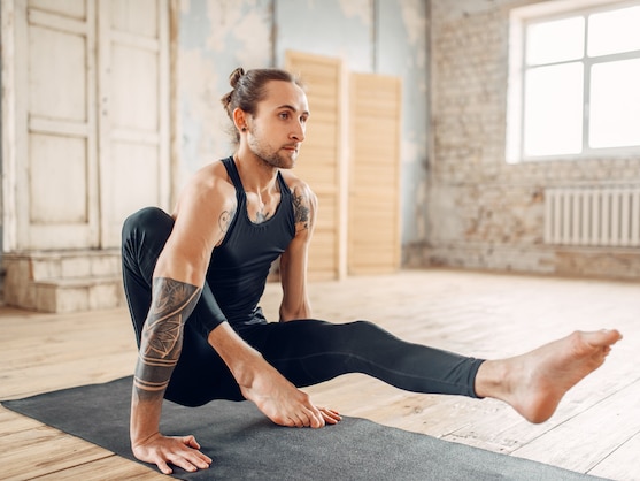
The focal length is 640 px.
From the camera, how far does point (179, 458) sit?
4.83 feet

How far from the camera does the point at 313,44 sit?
248 inches

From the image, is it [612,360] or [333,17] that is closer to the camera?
[612,360]

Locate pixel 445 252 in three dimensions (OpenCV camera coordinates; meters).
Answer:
(1.49, 0.14, 7.59)

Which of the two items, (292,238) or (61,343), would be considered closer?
(292,238)

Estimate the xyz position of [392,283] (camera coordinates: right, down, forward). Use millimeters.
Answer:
(650, 387, 5754)

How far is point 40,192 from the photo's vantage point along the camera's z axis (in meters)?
4.46

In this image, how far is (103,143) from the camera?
477 cm

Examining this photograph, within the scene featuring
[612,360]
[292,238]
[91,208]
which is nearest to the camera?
[292,238]

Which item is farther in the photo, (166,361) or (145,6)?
(145,6)

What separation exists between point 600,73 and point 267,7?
3423 millimetres

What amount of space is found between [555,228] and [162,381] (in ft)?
19.1

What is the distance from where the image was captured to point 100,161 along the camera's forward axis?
4.75 meters

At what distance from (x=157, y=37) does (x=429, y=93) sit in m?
3.65

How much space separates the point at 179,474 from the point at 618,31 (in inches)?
258

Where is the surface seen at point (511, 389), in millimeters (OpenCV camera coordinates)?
(377, 292, 1254)

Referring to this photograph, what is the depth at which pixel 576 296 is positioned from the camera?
4.90 meters

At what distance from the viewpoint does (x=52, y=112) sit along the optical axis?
4.51m

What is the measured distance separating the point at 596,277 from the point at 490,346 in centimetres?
390

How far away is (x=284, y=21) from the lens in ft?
19.8

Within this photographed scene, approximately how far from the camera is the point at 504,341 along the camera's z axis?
311 cm

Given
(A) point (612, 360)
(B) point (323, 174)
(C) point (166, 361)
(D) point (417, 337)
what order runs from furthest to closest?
1. (B) point (323, 174)
2. (D) point (417, 337)
3. (A) point (612, 360)
4. (C) point (166, 361)

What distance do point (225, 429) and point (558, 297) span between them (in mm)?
3709
